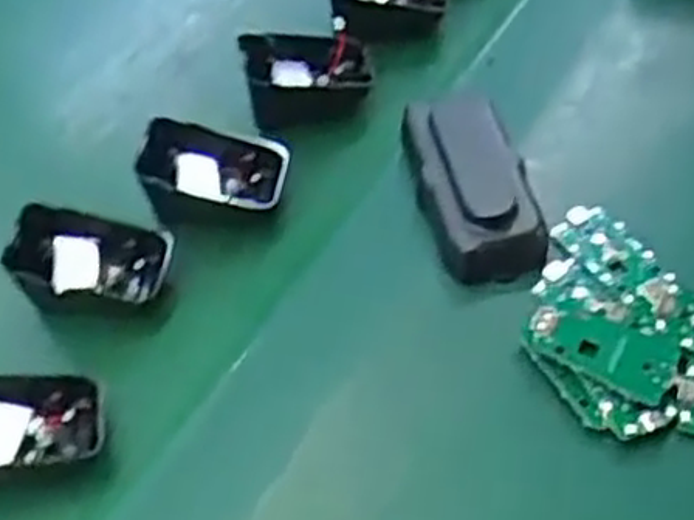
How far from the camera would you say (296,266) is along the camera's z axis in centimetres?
51.6

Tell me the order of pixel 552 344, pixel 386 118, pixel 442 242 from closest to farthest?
pixel 552 344, pixel 442 242, pixel 386 118

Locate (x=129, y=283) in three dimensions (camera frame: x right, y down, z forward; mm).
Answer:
(-102, 12, 499)

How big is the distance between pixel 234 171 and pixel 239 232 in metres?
0.03

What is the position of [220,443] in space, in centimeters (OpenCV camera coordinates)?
(-5.4, 7.9, 45.1)

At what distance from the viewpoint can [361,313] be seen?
48.9 cm

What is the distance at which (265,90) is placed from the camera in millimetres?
546

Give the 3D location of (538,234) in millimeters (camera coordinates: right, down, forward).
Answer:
(89, -12, 476)

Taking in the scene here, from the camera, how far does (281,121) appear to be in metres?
0.56

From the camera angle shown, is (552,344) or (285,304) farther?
(285,304)

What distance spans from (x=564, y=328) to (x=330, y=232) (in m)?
0.14

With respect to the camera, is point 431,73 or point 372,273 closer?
point 372,273

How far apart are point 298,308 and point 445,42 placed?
0.639ft

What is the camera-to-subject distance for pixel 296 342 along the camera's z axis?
1.585ft

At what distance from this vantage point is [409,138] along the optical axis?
0.52 metres

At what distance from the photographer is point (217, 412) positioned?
1.521 ft

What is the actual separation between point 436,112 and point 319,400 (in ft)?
0.51

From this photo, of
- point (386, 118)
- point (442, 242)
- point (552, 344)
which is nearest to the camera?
point (552, 344)

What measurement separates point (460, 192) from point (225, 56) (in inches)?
9.27

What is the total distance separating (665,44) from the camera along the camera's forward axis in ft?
1.90

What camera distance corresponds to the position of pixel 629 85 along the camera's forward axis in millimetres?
565

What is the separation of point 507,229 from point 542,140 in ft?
0.27

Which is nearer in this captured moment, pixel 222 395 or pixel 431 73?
pixel 222 395
